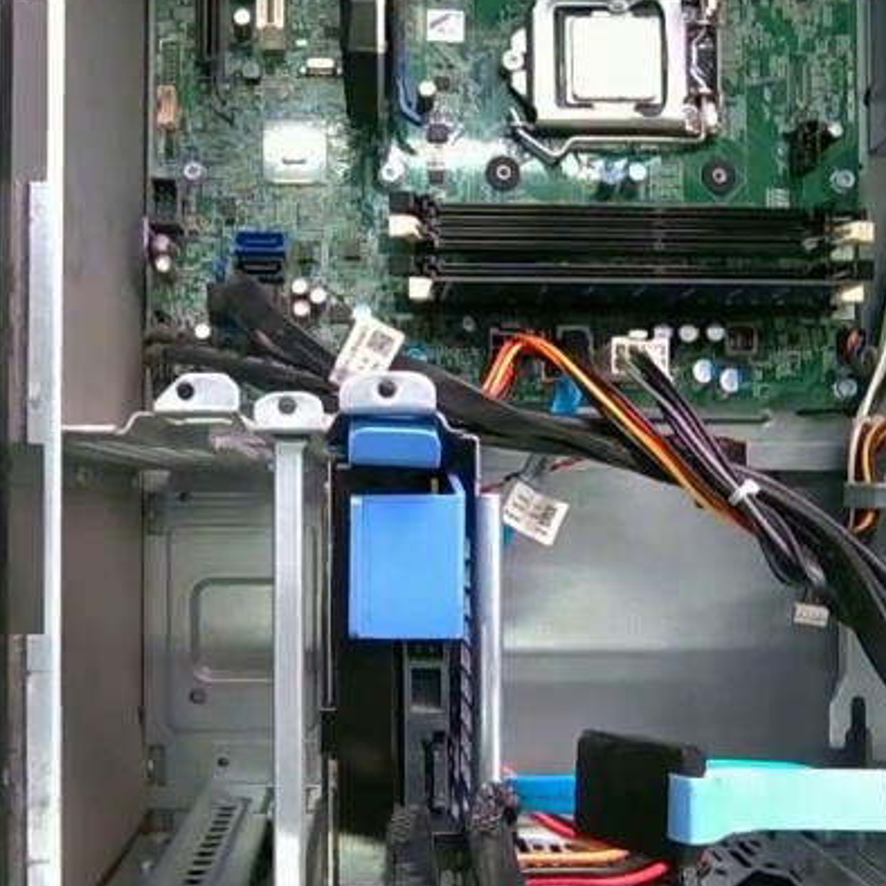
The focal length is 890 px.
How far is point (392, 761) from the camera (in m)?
0.164
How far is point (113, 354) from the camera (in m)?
0.248
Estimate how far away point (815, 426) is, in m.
0.311
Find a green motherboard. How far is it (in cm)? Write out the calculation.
Position in the image: (259, 147)
Opposite edges: (163, 184), (857, 184)
Apparent size = 857 − 163 = 694 px
Physical size ≈ 23.6 cm
Depth = focal length × physical size / apparent size = 890 × 23.6 / 694 = 30.3 cm
